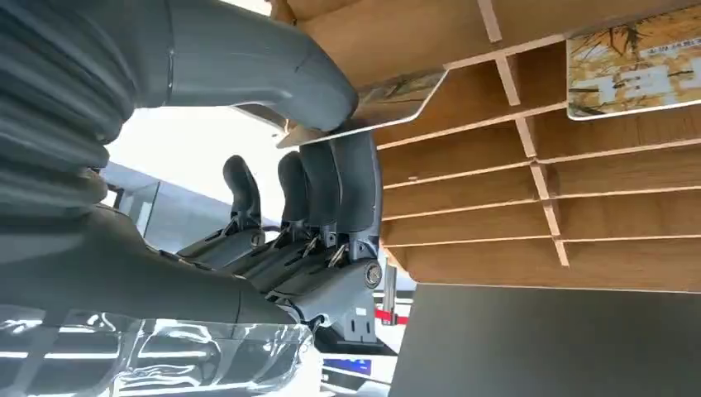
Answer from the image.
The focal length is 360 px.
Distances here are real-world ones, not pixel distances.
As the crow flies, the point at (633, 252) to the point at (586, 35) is 12.8 cm.
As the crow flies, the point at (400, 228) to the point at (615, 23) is 14.9 cm.
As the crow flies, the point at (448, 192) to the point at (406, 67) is 7.4 cm.
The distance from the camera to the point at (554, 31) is 10.6 cm.
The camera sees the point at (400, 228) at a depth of 22.4 cm.
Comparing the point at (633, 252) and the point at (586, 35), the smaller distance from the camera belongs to the point at (586, 35).
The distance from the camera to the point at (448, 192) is 18.8 cm.
